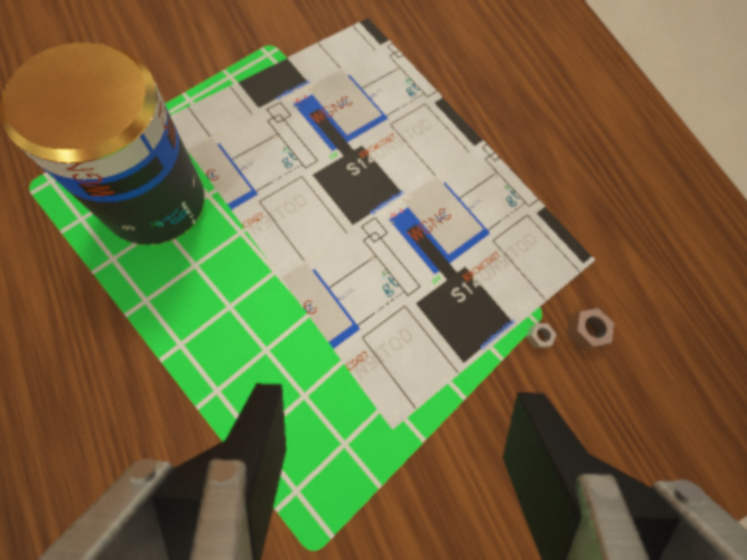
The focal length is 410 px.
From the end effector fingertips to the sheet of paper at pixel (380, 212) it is 9.2 inches.
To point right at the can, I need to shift 5.3 inches left and 2.3 inches up.
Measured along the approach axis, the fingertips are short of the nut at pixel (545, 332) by 7.1 inches.
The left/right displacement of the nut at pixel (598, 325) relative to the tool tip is 6.5 inches right.
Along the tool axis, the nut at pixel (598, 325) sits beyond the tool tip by 7.4 inches.
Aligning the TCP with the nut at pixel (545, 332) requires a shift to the right.
